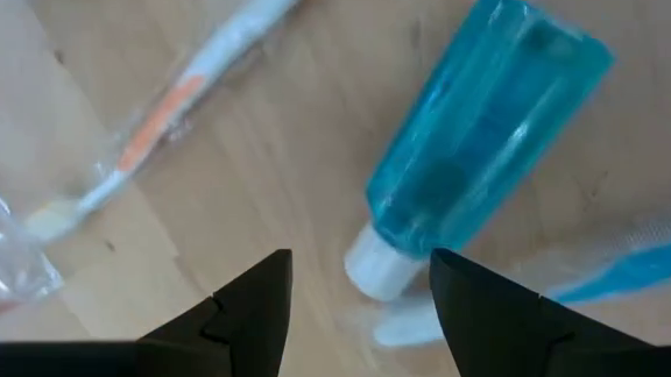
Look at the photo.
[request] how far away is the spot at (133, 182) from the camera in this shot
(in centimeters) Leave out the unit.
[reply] 15.4
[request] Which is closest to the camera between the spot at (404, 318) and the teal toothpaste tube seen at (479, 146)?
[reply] teal toothpaste tube seen at (479, 146)
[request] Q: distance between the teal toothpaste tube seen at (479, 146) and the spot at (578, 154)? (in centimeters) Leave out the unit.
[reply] 3.1
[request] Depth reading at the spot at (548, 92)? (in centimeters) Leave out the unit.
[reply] 9.7
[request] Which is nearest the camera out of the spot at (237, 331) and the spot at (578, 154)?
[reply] spot at (237, 331)
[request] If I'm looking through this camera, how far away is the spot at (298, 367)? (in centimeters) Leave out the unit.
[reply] 17.2
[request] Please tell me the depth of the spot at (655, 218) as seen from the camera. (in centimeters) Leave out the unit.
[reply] 11.1
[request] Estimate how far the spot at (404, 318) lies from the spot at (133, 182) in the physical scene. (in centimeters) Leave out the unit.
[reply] 12.3
